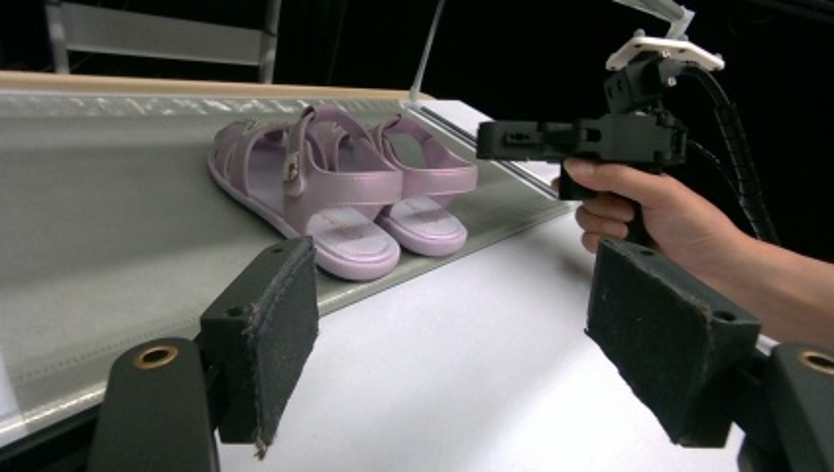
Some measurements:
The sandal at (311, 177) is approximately eight centimetres in width.
